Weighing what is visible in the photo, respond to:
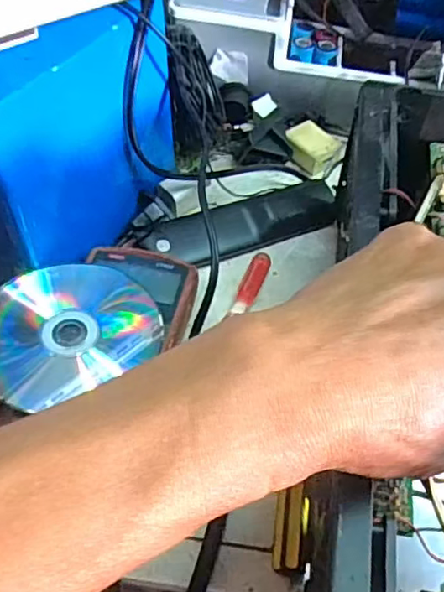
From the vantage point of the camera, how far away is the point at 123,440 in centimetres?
17.5

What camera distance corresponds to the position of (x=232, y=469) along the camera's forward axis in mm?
178

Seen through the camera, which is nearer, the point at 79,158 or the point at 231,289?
the point at 79,158

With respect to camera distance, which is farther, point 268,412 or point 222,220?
point 222,220

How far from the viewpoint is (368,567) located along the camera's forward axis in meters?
0.218

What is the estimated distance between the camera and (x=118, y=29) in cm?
40.2

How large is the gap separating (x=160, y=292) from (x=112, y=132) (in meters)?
0.124

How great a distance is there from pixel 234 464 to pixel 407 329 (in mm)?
78

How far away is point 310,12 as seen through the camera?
572 mm

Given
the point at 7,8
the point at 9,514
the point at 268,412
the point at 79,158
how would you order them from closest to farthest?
the point at 9,514 → the point at 268,412 → the point at 7,8 → the point at 79,158

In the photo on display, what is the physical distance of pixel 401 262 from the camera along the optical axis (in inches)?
9.00

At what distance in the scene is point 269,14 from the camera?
55.0 centimetres

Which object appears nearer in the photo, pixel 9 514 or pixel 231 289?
pixel 9 514

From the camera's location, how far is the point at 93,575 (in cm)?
16.4

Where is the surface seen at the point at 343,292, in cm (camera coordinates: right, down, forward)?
(4.5, -0.1, 22.2)

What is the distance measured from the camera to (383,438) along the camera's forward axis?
0.198 m

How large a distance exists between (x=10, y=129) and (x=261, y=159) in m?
0.265

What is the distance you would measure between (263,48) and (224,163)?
4.20 inches

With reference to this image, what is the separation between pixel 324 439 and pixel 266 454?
20 mm

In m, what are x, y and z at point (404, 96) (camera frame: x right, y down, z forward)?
(0.128, -0.139, 0.424)

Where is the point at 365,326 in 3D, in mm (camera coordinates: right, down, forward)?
(50, 11, 208)

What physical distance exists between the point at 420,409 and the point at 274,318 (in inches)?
2.30

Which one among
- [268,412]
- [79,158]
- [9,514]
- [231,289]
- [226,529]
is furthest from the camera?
[231,289]
